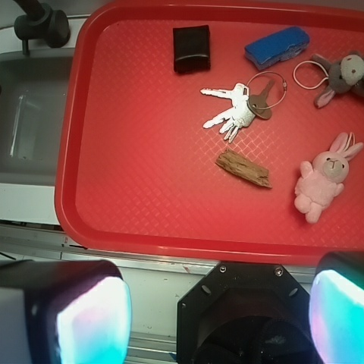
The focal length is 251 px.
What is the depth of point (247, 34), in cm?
29.8
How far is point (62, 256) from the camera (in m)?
0.28
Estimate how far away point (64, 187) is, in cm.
27.4
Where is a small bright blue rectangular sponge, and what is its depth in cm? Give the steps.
Location: (277, 45)
Edge pixels: (248, 59), (308, 35)
Span in pixels = sqrt((308 - 248)**2 + (59 - 35)**2) = 65 px
Physical span ~ 7.4 cm
Distance = focal length * physical span / span in pixels = 251 * 7.4 / 65 = 28.6 cm
